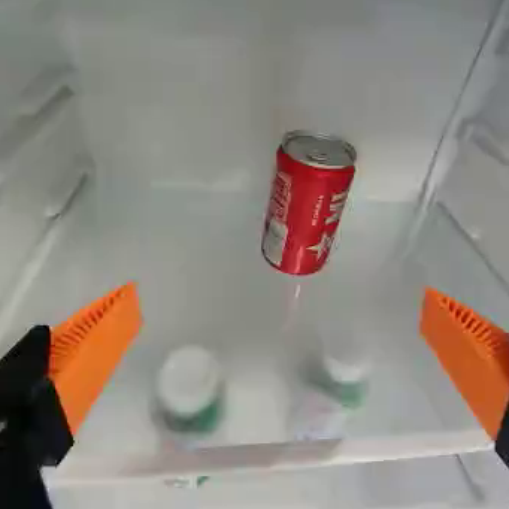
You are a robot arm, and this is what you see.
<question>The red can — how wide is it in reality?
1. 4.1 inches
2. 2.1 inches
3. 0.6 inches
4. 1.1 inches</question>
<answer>2. 2.1 inches</answer>
